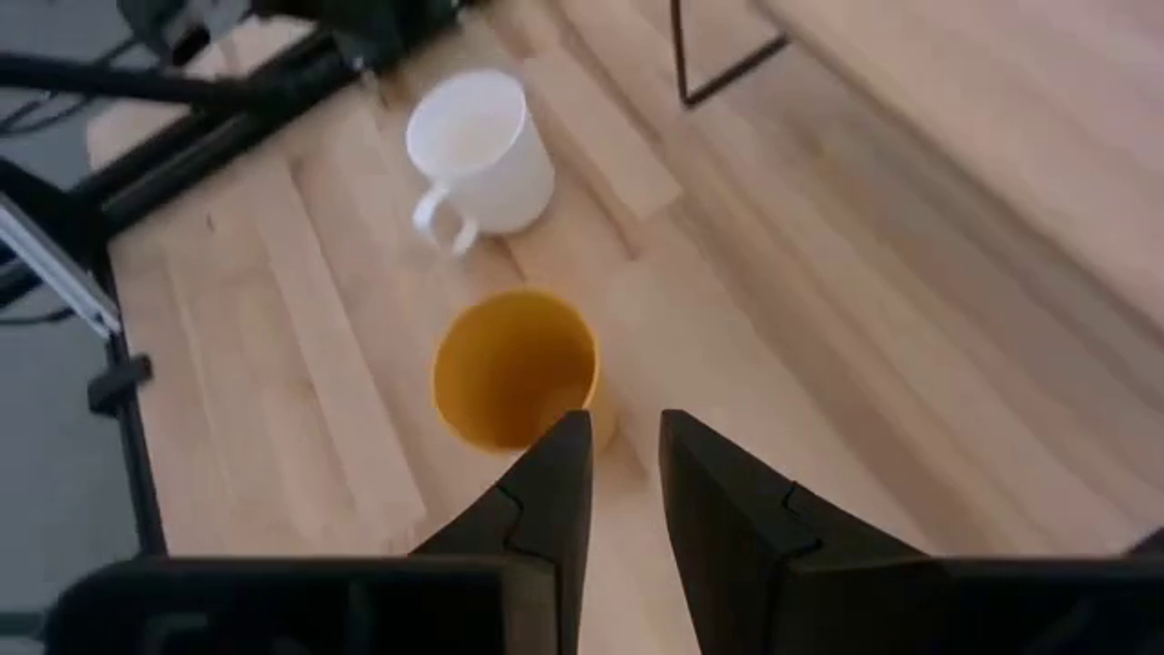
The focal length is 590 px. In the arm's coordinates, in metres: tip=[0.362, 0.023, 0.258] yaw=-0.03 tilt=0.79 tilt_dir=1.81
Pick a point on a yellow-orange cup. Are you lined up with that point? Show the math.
Yellow-orange cup: at (515, 372)
Where the gripper would land if it went straight down: (711, 535)
Offset right in the image ≈ -0.106 m
Offset up in the image ≈ 0.092 m
Image right, in the arm's axes = (cos(yaw), sin(yaw)) = (cos(-0.03), sin(-0.03)) = (1.000, -0.030)
Image up, in the arm's axes = (-sin(yaw), cos(yaw)) = (0.030, 1.000)
Move = offset right × image right + offset up × image up = -0.106 × (1.000, -0.030) + 0.092 × (0.030, 1.000) = (-0.103, 0.095) m
Goal = tip + move = (0.362, 0.023) + (-0.103, 0.095) = (0.259, 0.118) m
Length of the move = √((-0.103)² + 0.095²) = 0.140 m
Lined up (within 0.02 m)? 0.140 ≥ 0.02, so no
